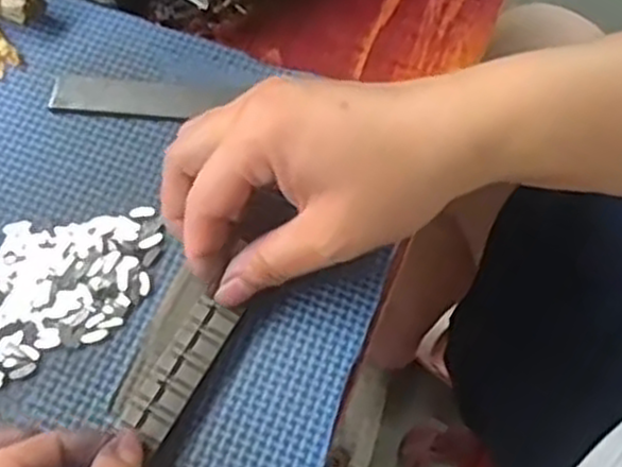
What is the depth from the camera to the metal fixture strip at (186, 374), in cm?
31.4
